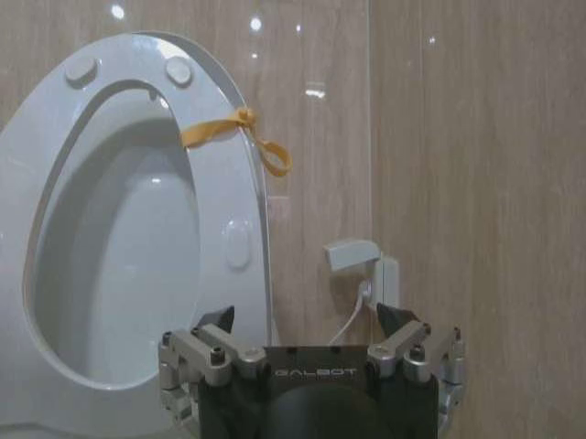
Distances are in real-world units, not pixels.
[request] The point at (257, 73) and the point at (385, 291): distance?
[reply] Approximately 48.5 cm
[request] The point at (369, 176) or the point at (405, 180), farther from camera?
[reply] The point at (369, 176)
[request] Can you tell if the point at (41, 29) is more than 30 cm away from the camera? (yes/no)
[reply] Yes
